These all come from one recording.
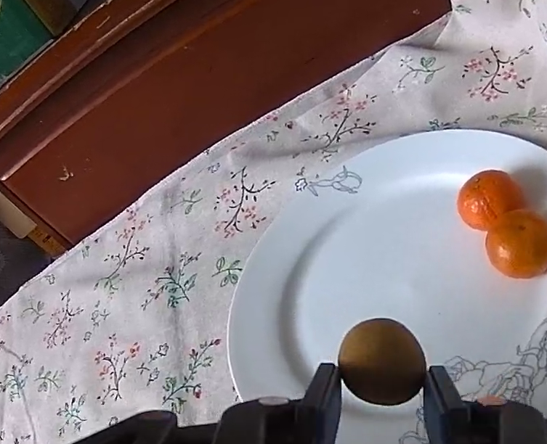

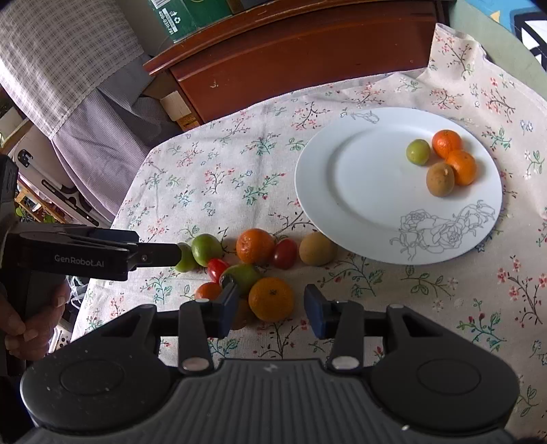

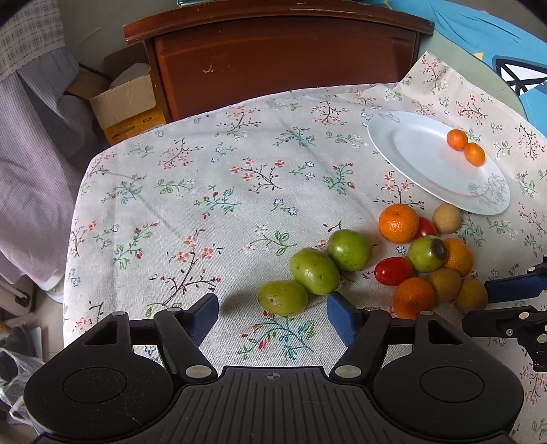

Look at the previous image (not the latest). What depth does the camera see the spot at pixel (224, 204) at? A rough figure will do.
29 cm.

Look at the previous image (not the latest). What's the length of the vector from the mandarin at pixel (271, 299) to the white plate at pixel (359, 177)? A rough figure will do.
14 cm.

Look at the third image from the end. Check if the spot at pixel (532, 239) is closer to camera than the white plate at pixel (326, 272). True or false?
True.

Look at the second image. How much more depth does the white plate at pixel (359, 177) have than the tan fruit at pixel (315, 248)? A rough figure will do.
4 cm.

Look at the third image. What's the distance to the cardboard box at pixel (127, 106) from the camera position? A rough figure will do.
37 cm.

